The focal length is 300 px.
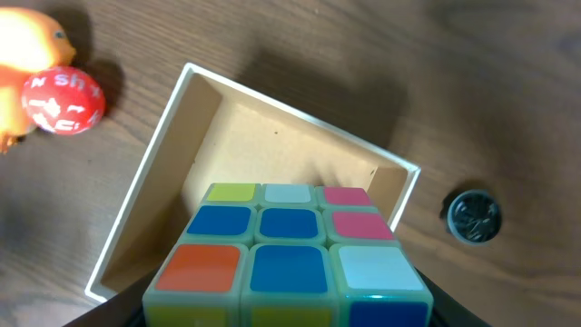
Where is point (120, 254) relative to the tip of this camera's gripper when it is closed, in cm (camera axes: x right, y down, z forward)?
(-13.3, 3.9, 13.8)

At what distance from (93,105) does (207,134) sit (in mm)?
110

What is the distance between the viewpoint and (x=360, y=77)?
12.25 inches

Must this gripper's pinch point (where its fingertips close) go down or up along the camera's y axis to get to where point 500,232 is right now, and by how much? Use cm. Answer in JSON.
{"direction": "down", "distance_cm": 3.8}

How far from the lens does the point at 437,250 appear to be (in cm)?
30.8

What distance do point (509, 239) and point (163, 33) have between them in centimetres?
42.8

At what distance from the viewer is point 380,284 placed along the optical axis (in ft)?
0.202

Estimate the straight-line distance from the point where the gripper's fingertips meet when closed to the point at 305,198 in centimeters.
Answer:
2.4

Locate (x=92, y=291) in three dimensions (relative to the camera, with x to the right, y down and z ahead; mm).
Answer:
(-144, 95, 214)

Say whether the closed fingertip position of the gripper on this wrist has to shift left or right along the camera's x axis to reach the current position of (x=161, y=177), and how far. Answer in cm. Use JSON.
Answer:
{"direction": "left", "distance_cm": 10.6}

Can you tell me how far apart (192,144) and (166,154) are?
0.169ft

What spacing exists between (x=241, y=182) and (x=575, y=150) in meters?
0.350

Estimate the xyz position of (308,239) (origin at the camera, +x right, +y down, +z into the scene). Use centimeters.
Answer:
(0.5, 2.0, 7.5)

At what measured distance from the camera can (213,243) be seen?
0.239 ft

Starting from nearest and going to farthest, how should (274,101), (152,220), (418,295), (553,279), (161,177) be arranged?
(418,295) < (274,101) < (161,177) < (152,220) < (553,279)

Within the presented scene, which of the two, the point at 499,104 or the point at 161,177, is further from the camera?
the point at 499,104

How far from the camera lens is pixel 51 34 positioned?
27.8cm

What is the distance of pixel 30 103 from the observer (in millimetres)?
258

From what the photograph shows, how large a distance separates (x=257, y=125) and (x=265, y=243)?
0.248m

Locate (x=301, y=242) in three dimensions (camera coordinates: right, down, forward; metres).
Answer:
(0.004, 0.020, 0.075)

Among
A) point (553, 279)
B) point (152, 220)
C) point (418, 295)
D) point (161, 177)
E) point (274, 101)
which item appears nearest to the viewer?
point (418, 295)

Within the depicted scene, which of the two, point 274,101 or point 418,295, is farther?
point 274,101

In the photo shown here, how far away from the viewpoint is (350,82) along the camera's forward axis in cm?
31.1

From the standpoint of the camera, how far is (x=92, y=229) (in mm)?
319

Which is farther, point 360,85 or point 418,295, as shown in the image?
point 360,85

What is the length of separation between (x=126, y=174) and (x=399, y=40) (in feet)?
1.070

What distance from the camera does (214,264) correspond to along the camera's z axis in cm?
6.6
